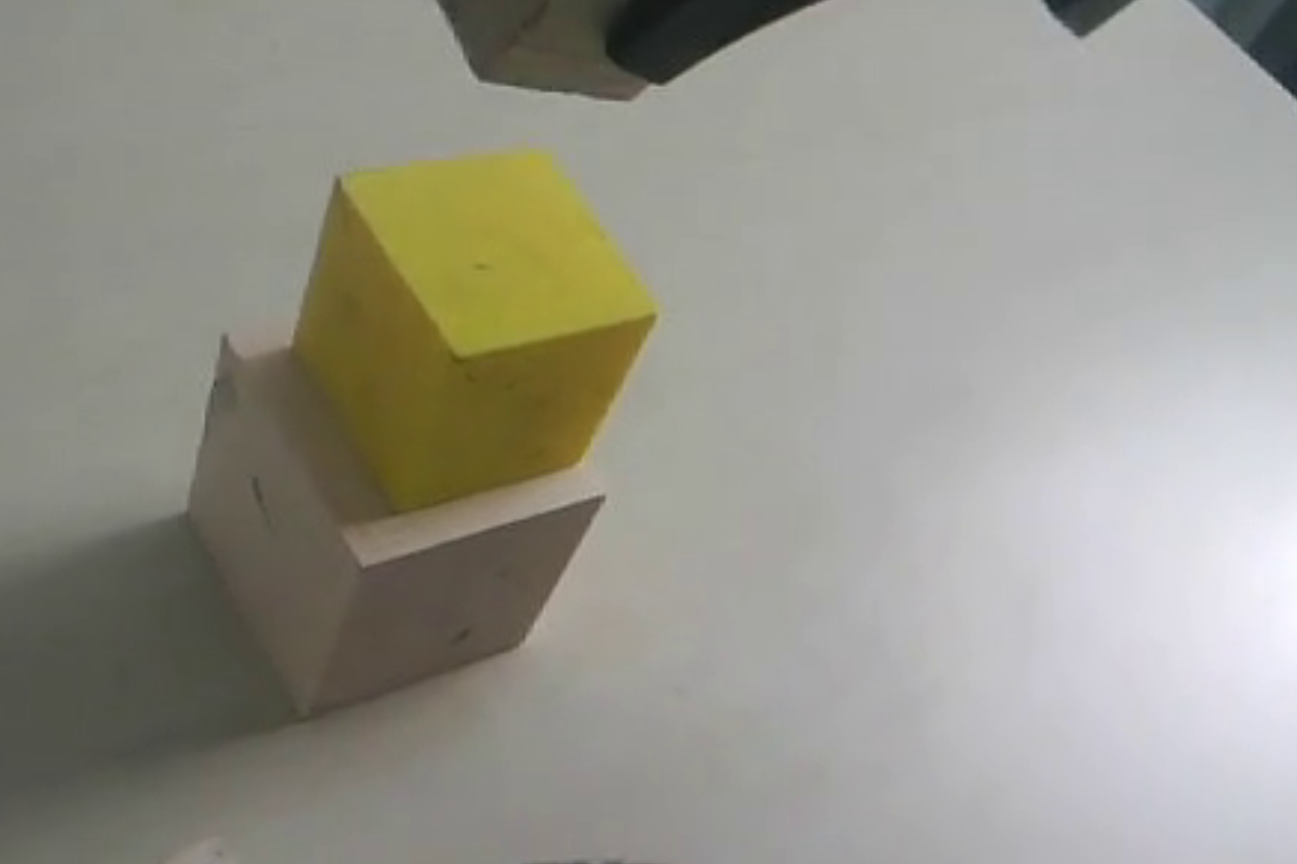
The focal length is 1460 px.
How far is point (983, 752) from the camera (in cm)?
49.4
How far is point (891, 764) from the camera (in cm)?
47.8
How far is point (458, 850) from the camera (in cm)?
40.7
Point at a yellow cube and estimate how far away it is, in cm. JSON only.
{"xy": [476, 319], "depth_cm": 32.7}
